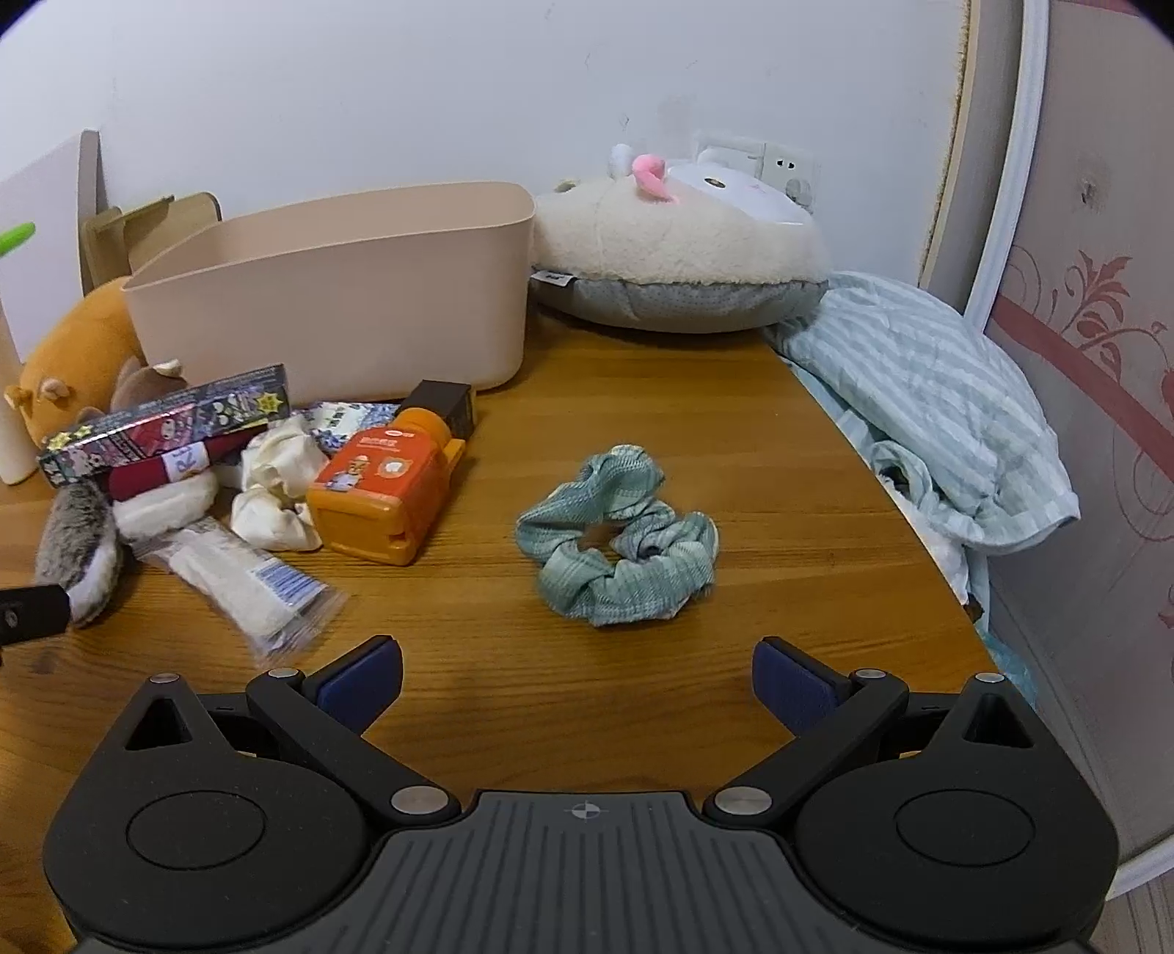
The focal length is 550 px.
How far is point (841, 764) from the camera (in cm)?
6.5
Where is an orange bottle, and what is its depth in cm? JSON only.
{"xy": [389, 485], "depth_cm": 22.7}
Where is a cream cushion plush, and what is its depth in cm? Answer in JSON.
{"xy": [676, 243], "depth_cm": 34.7}
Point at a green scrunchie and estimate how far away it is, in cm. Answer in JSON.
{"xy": [624, 544], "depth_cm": 24.1}
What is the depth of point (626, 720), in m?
0.195
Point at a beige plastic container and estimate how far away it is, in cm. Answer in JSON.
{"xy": [345, 294], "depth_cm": 27.4}
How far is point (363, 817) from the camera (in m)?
0.052
